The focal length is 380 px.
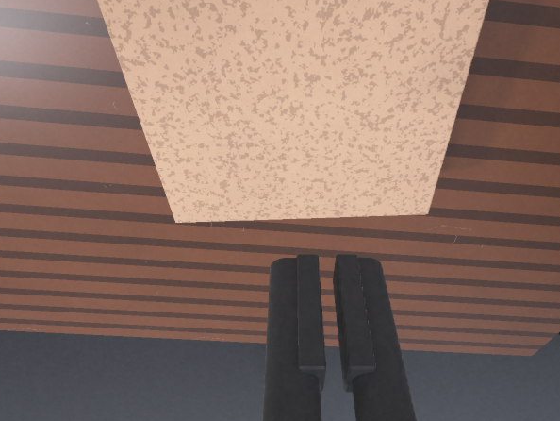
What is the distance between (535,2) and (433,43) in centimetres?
7.2

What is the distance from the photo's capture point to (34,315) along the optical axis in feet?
1.284

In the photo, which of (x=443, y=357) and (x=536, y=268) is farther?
(x=443, y=357)

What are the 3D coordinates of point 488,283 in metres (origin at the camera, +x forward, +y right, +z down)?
(0.344, 0.191, 0.067)

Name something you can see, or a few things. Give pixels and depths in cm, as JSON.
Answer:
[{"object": "box", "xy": [295, 89], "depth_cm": 17.5}]

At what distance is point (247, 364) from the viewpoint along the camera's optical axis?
2600mm

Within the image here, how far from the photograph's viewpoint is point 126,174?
0.263m

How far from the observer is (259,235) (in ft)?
0.996

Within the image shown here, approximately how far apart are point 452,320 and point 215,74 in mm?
346

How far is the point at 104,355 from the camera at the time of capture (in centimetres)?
252.4

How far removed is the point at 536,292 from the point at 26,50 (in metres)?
0.435

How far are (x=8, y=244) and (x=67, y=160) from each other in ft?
0.385

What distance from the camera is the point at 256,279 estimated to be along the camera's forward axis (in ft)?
1.131

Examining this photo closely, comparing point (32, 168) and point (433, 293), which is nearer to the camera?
point (32, 168)

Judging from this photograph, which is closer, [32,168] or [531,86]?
[531,86]

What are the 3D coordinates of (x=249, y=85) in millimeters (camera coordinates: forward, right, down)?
(174, -14, -58)

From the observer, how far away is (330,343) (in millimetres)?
424

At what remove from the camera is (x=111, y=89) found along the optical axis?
219 mm
